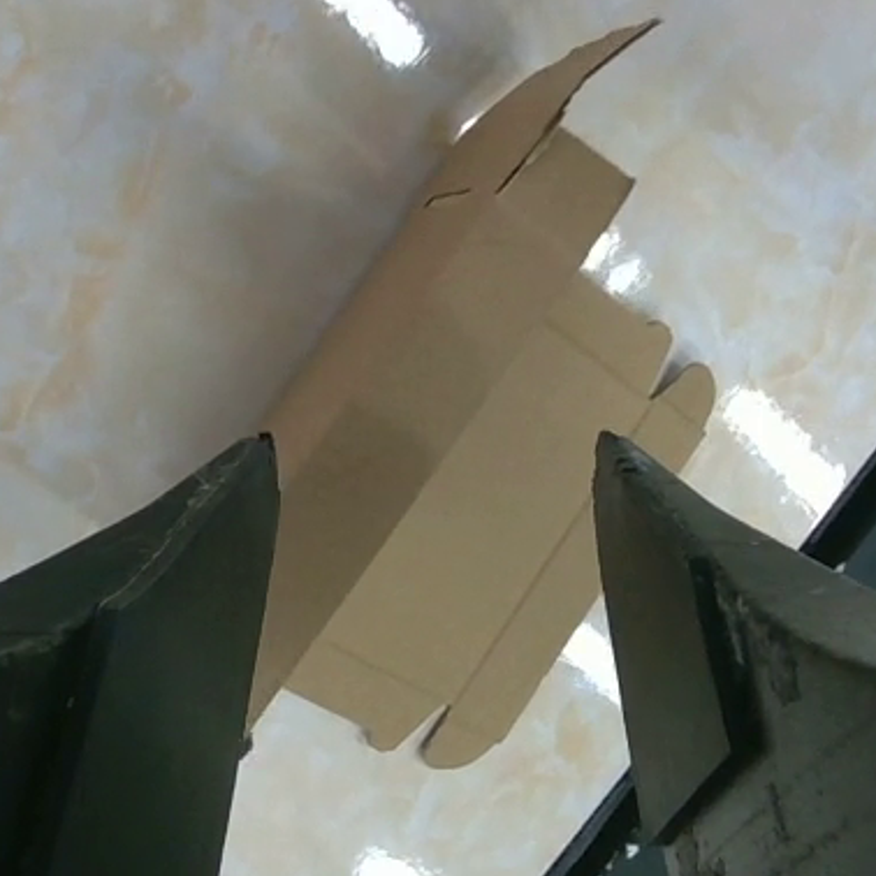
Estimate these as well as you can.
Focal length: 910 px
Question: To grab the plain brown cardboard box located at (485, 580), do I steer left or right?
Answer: right

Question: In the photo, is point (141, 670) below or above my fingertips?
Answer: below

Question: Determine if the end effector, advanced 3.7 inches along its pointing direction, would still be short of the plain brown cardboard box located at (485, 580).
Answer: no

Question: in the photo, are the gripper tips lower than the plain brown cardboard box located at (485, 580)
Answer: no

